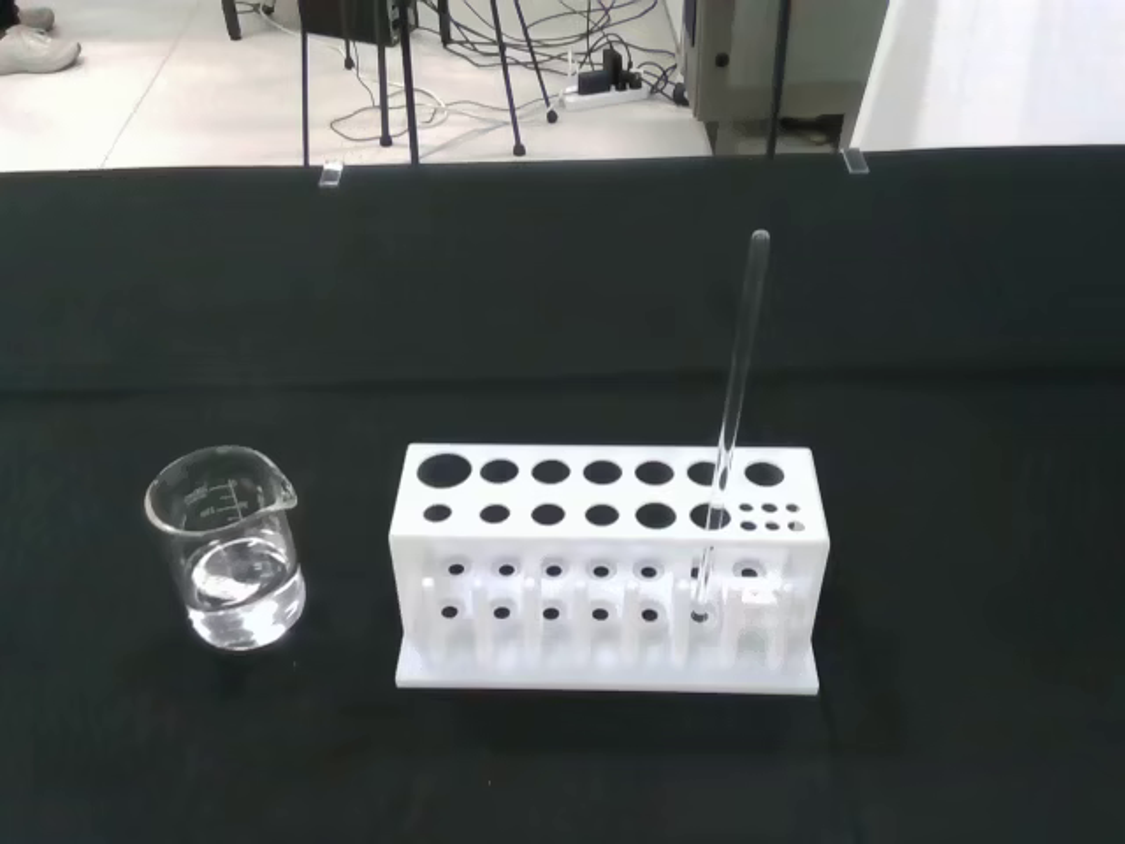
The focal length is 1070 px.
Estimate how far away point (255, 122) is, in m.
2.767
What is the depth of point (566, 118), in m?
2.777
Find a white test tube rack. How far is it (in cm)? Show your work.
Location: (607, 563)
Edge pixels: (392, 566), (824, 571)
Apparent size = √((824 - 392)² + (571 - 566)²) = 432 px
Physical size ≈ 22.8 cm
Distance = focal length × physical size / apparent size = 1070 × 22.8 / 432 = 56.5 cm
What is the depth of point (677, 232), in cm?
94.1
